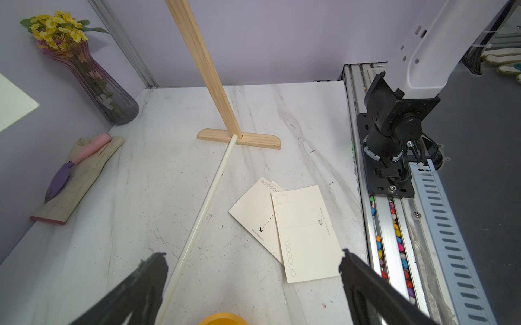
Q1. If we only count the gripper's forward direction, how far is the thin white rod at (183,257) from the fingertips? (Unit: centimeters) No need to be exact.
A1. 14 centimetres from the fingertips.

Q2. In order to align with the thin white rod at (183,257), should the arm translate left or right?
A2. I'd say left.

